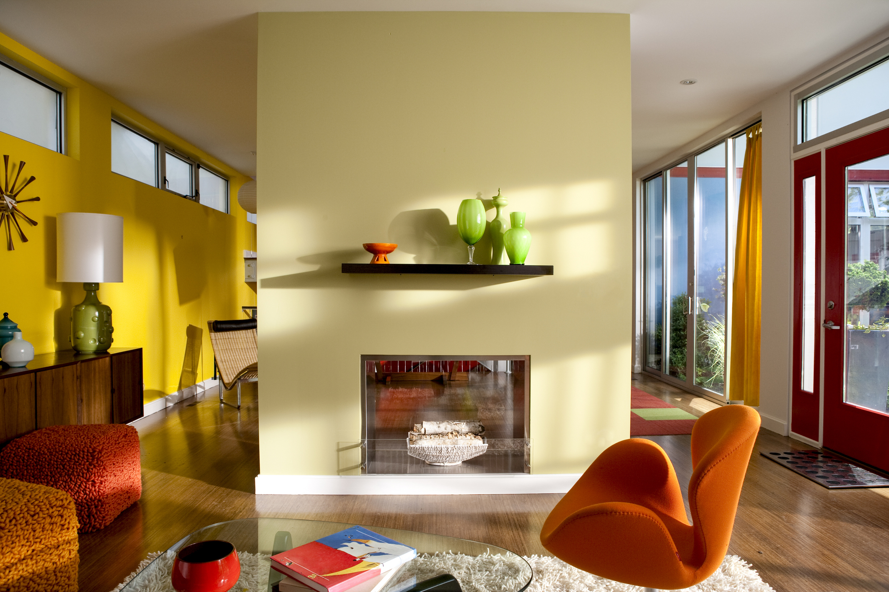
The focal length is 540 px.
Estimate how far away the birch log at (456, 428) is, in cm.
303.5
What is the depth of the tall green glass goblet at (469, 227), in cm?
279.9
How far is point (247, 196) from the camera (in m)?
5.359
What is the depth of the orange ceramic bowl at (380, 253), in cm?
279.5
